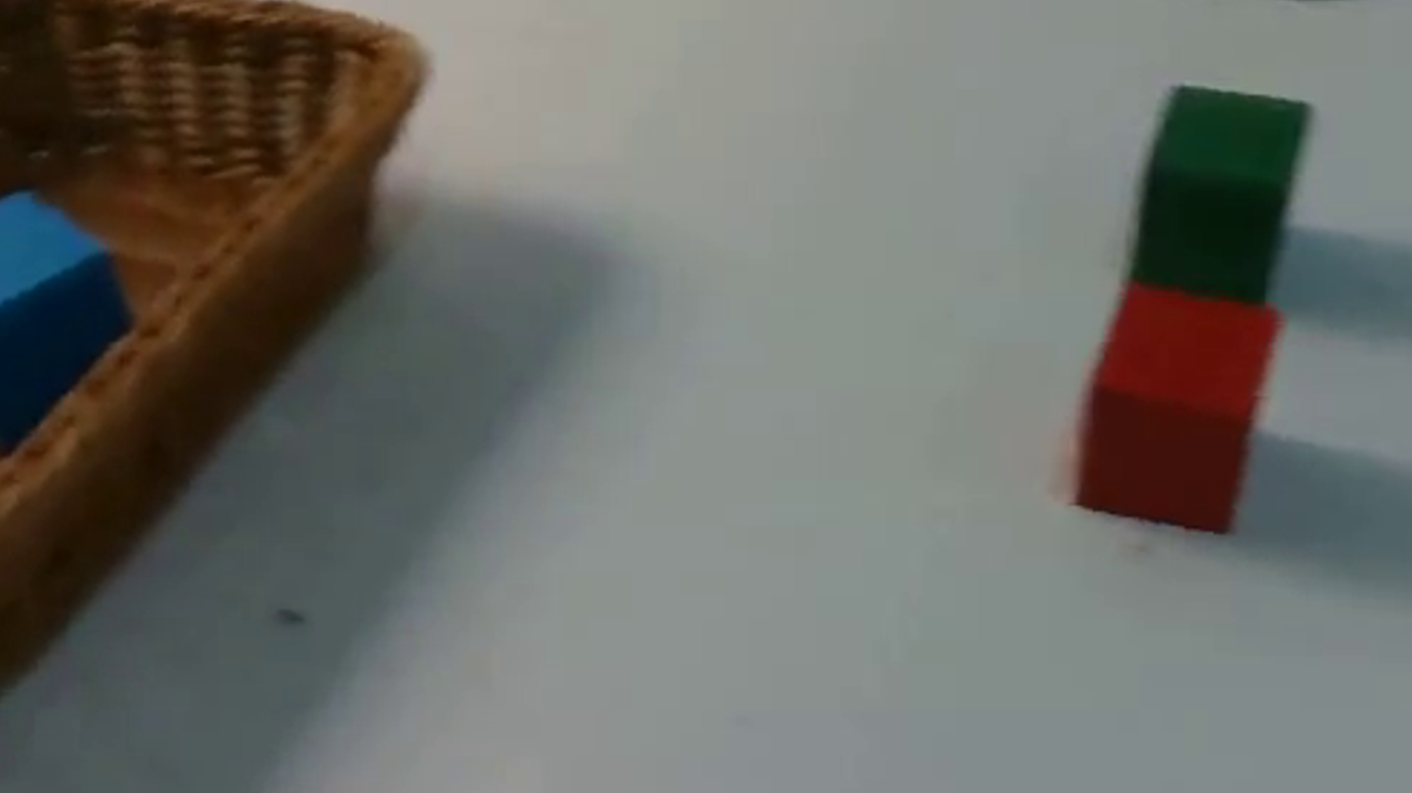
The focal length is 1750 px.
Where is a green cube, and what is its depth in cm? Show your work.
Pixel: (1226, 156)
Opposite edges: (1149, 176), (1286, 208)
Size in the image = √((1286 − 1149)² + (208 − 176)²) = 141 px
Physical size ≈ 4.5 cm
Distance from the camera = focal length × physical size ÷ size in the image = 1750 × 4.5 ÷ 141 = 55.9 cm
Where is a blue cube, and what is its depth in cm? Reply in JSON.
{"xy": [56, 291], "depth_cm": 51.5}
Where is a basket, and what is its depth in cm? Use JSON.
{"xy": [208, 127], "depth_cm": 63.4}
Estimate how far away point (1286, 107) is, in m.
0.590
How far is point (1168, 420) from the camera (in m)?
0.505
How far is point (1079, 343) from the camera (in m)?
0.592
